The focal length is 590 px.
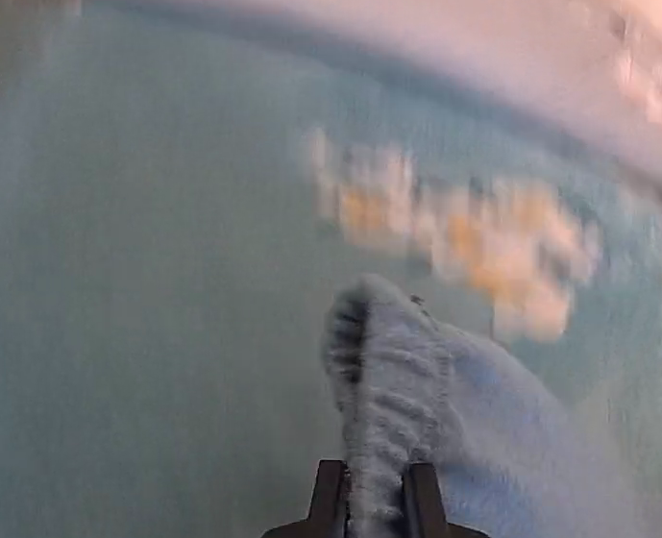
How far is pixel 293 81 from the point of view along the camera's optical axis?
38.4cm

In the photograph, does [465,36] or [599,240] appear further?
[465,36]

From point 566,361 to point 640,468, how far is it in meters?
0.072

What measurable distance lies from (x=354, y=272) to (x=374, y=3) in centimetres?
26.1

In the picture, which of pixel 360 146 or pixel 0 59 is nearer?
pixel 0 59

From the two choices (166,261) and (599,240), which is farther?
(599,240)

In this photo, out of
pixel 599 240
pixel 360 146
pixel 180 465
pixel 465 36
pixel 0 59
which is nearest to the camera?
pixel 180 465

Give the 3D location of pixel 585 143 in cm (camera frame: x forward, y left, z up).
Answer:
(49.4, -22.8, 11.7)

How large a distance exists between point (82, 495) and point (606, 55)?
26.21 inches

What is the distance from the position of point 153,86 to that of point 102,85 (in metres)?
0.031

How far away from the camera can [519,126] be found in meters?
0.478

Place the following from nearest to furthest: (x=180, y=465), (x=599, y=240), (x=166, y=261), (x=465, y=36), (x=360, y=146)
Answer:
(x=180, y=465) → (x=166, y=261) → (x=360, y=146) → (x=599, y=240) → (x=465, y=36)

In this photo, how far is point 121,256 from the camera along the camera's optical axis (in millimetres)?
234

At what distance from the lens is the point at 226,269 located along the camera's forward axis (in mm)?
252

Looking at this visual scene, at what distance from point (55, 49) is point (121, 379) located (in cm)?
22.5

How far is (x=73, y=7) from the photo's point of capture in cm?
34.9

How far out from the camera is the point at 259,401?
215 mm

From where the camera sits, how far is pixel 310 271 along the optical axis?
272 millimetres

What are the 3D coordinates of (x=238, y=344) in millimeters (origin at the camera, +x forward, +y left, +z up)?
(229, 36, -29)

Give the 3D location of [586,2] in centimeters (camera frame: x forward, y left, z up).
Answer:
(87.9, -42.8, 46.9)

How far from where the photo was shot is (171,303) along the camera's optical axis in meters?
0.229

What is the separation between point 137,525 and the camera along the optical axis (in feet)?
0.541

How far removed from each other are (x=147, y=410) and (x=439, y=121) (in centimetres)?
31.5
